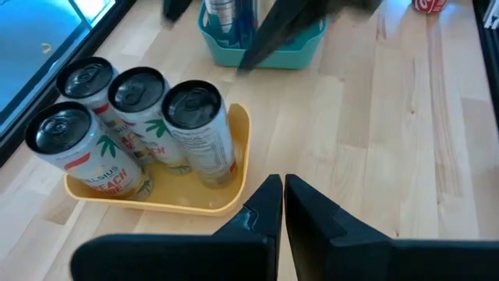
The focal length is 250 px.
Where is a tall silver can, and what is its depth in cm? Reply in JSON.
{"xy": [70, 140], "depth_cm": 22.5}
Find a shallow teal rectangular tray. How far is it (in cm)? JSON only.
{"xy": [293, 55], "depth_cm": 41.5}
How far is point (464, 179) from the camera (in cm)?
35.2
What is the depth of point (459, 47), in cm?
47.5
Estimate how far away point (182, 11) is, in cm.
20.4
